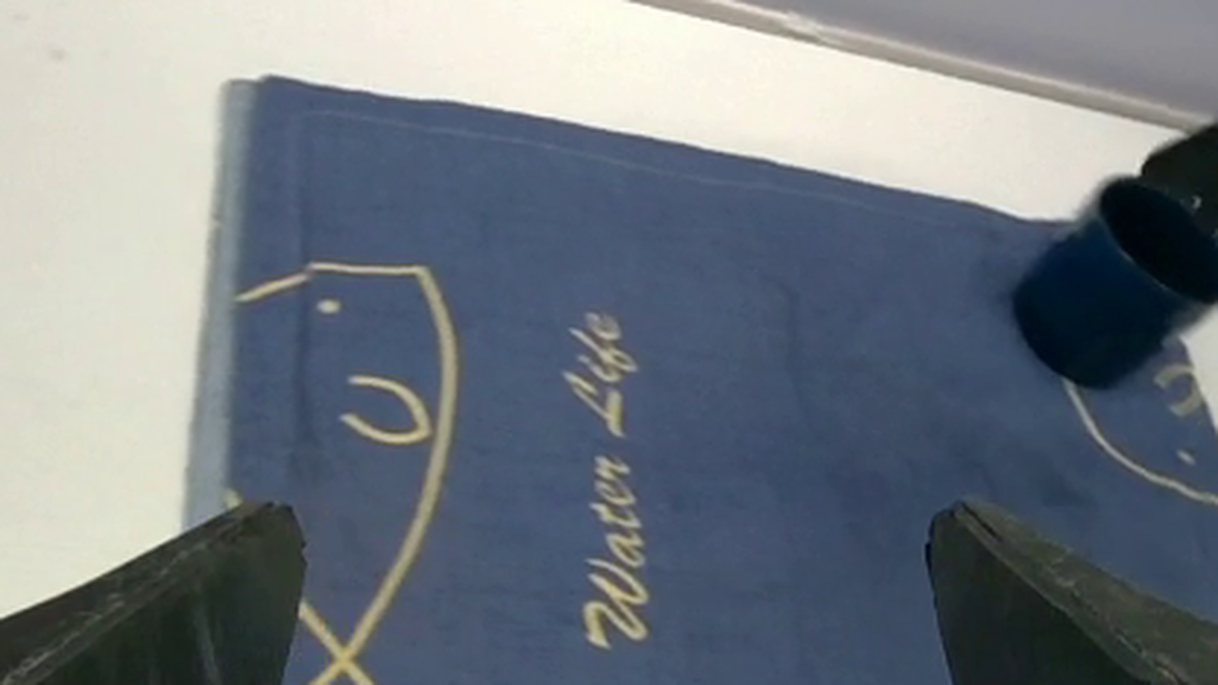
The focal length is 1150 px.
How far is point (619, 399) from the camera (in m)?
0.504
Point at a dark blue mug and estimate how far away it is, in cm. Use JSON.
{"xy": [1137, 270], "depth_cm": 57.3}
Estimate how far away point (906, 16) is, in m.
0.768
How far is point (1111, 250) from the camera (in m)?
0.578
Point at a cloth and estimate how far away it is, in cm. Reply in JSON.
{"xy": [616, 417], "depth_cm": 49.9}
